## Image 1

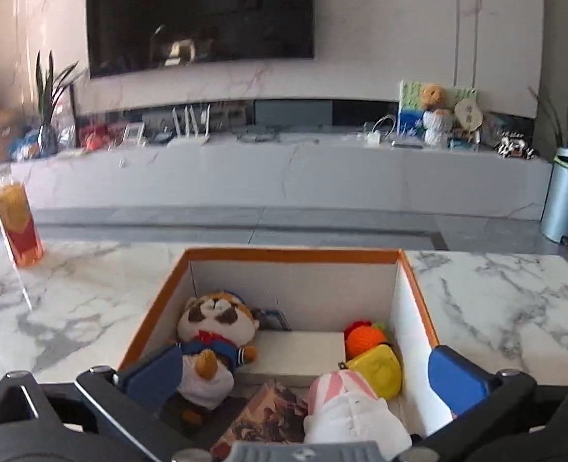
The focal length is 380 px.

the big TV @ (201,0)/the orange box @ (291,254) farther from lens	big TV
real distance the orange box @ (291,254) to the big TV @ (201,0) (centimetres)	169
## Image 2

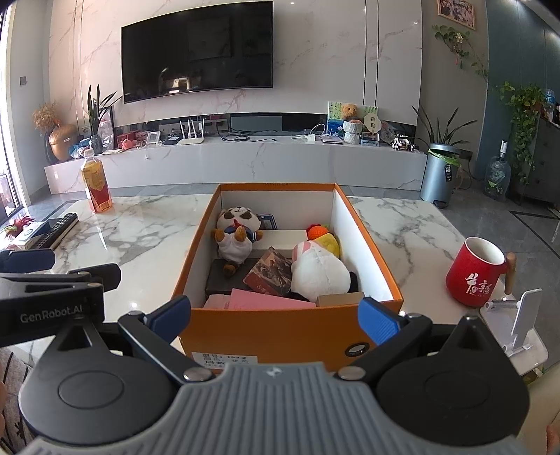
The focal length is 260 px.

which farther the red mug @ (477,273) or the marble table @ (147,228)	marble table
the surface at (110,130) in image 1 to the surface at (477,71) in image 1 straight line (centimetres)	197
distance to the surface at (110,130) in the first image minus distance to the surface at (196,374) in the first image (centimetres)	172
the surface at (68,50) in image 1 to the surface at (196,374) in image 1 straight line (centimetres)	225
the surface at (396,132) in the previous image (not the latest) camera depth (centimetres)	180
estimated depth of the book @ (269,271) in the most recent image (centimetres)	35
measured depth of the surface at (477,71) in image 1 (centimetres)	161
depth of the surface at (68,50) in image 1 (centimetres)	179
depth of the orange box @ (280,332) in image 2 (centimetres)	22
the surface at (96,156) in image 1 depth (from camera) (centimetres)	180
